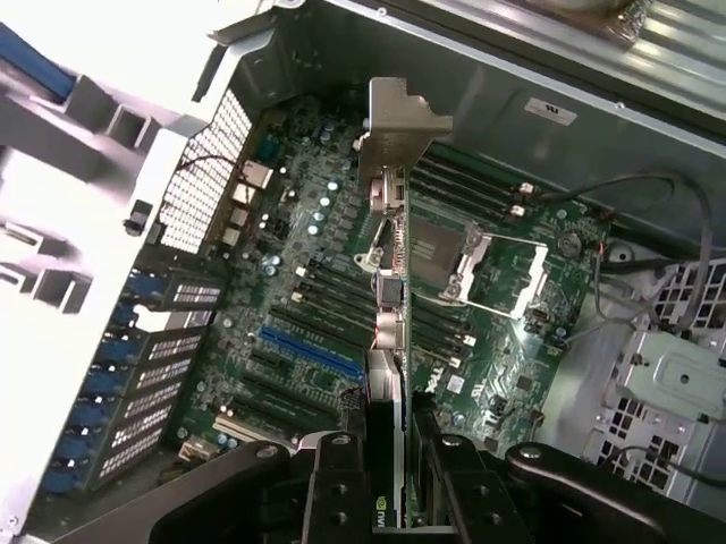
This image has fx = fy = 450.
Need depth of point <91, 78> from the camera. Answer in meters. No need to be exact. I'd say 0.42 m.
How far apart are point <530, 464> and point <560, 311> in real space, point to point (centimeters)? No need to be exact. That's roughly 31 cm.
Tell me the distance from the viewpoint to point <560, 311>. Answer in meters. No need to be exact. It's about 0.38 m away.
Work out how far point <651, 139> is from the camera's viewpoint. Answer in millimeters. 247 mm from the camera.
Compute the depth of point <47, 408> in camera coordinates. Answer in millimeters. Point <47, 408> sits about 227 mm away.
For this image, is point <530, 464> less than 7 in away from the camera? yes
